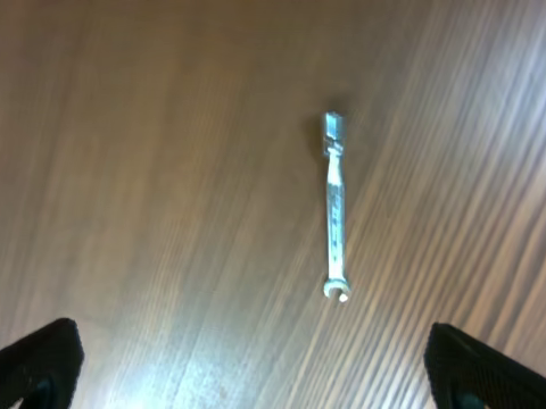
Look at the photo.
<question>distance camera the point at (218, 392)
Use a full sentence.</question>
<answer>Measured from the camera, the point at (218, 392) is 0.326 m away.</answer>
<question>Find out if the point at (345, 265) is farther than 0.5 m from the camera</question>
<answer>No.</answer>
<question>What distance is the point at (36, 77) from the camera at? Use a full sentence.</question>
<answer>In this image, the depth of the point at (36, 77) is roughly 0.301 m.</answer>
<question>How far is the point at (528, 222) from the point at (345, 265)? Use a full sentence.</question>
<answer>In the real scene, the point at (528, 222) and the point at (345, 265) are separated by 0.139 m, point to point.</answer>
<question>Could you estimate how far the point at (528, 222) is from the camera? Use a full sentence.</question>
<answer>The range from the camera to the point at (528, 222) is 0.286 m.</answer>
<question>Please determine how far apart the point at (218, 392) and the point at (52, 116) are. Use a full sentence.</question>
<answer>A string stretched from the point at (218, 392) to the point at (52, 116) would measure 0.282 m.</answer>
